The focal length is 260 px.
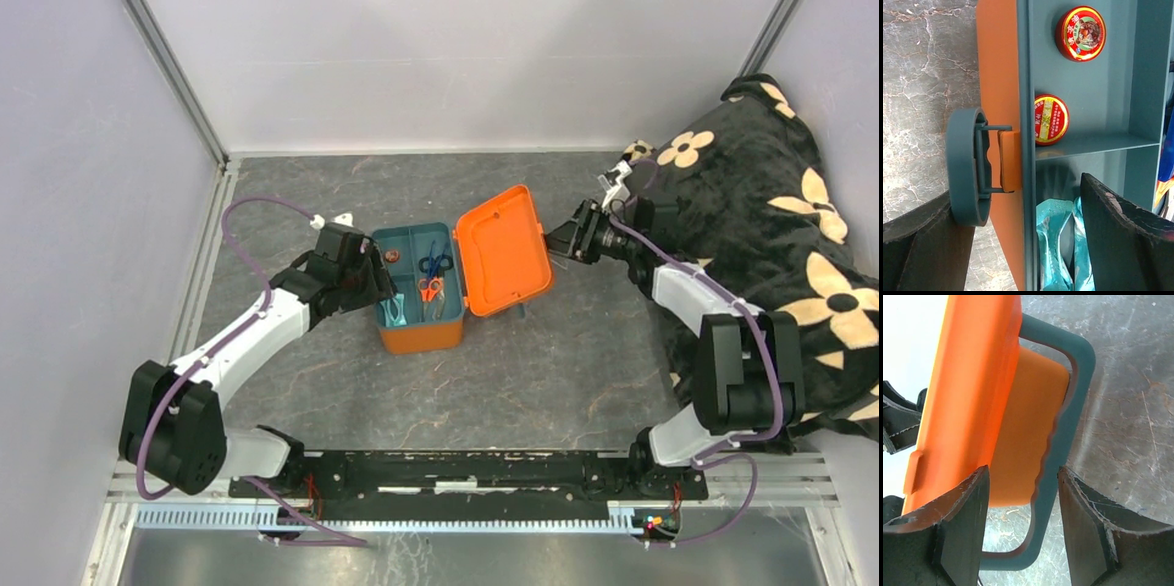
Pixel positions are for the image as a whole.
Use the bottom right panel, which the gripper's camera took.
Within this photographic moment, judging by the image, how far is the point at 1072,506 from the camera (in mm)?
99

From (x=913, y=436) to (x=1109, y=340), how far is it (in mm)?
285

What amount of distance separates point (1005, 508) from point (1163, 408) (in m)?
0.286

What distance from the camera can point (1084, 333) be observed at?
34.5cm

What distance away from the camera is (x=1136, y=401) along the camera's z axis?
0.899 feet

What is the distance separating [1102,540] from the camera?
0.062 m

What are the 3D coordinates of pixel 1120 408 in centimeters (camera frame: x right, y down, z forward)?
(10.1, -3.5, 28.8)

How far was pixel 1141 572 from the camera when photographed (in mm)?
49

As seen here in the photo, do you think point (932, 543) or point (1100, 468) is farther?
point (1100, 468)

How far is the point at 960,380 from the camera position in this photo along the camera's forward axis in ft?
0.508

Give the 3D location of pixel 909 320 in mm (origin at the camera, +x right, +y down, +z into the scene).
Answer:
(-333, -336, 725)

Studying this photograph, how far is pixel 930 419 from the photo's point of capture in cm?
16.3

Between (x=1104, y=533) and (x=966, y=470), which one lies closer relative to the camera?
(x=1104, y=533)

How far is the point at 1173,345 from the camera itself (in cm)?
25.1

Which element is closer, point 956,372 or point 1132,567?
point 1132,567

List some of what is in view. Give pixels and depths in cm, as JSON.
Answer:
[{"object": "lid", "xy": [964, 386], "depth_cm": 15.5}]

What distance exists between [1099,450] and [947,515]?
0.250 m
